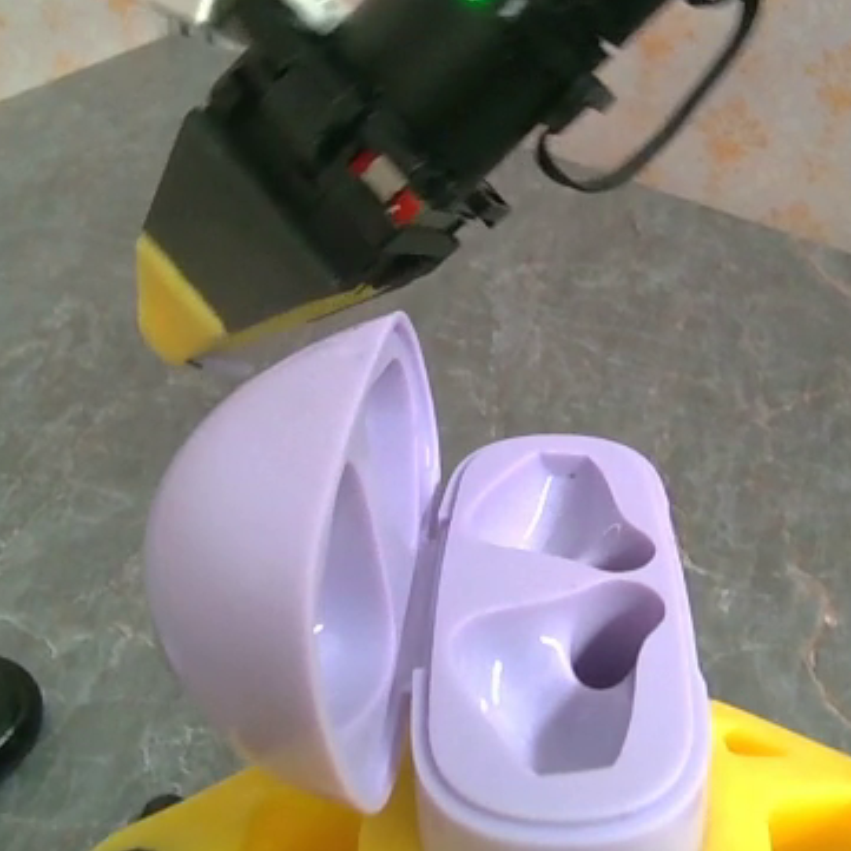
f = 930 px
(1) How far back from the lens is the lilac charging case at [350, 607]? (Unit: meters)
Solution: Roughly 0.066 meters
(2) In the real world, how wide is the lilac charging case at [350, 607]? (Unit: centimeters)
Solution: Roughly 4.3 centimeters
